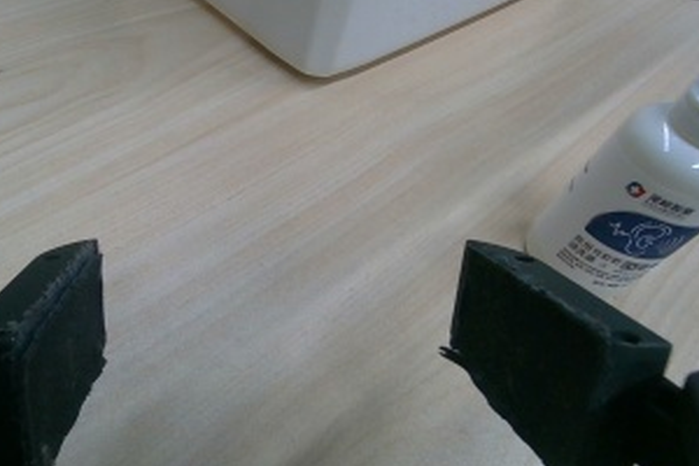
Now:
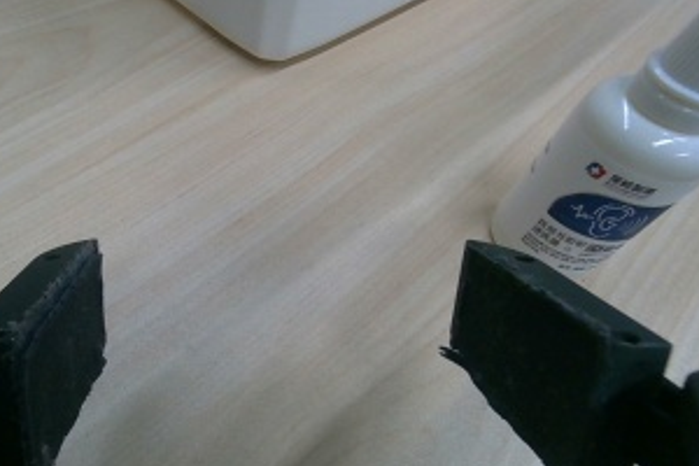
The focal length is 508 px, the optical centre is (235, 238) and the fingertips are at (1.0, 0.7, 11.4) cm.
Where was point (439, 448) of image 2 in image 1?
[447, 454]
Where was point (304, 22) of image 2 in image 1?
[350, 40]
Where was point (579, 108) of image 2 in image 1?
[619, 131]
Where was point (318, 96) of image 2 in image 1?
[359, 112]
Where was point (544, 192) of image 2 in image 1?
[581, 209]
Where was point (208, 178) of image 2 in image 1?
[255, 183]
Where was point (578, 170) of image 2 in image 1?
[617, 188]
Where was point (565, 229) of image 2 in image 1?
[601, 246]
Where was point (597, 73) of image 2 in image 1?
[628, 103]
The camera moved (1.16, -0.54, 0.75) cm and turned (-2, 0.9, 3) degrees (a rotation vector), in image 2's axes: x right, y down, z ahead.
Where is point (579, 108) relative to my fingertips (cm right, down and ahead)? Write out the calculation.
Match in image 1: (619, 131)
Lens distortion: small, but the point shifts too little to triangulate reliably
Estimated depth ≈ 11.9 cm
Right of the camera = (x - centre x) * depth / focal length = (579 - 235) * 11.9 / 508 = 8.1 cm
Down from the camera = (y - centre y) * depth / focal length = (108 - 238) * 11.9 / 508 = -3.0 cm
Offset = (right, down, depth) - fingertips = (8.1, -3.0, 11.9) - (1.0, 0.7, 11.4) = (7.1, -3.7, 0.5) cm
Between the fingers? no
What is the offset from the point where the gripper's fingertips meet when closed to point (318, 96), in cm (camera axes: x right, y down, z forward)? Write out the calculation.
Match in image 1: (359, 112)
Lens distortion: small
Without the rotation = (359, 112) rotated by (2, -0.9, -3) degrees = (344, 87)
Shift in x = 344 - 318 = 26 px
Pixels from centre = 344 - 235 = 109 px
Depth = (focal length * move right - pixels from centre * move ahead) / shift = (508 * 1.16 - 109 * 0.75) / 26 = (589.28 - 81.75) / 26 = 507.53 / 26 = 19.5 cm
Right of the camera = (x - centre x) * depth / focal length = (318 - 235) * 19.5 / 508 = 3.2 cm
Down from the camera = (y - centre y) * depth / focal length = (96 - 238) * 19.5 / 508 = -5.5 cm
Offset = (right, down, depth) - fingertips = (3.2, -5.5, 19.5) - (1.0, 0.7, 11.4) = (2.2, -6.2, 8.1) cm
Between the fingers? no
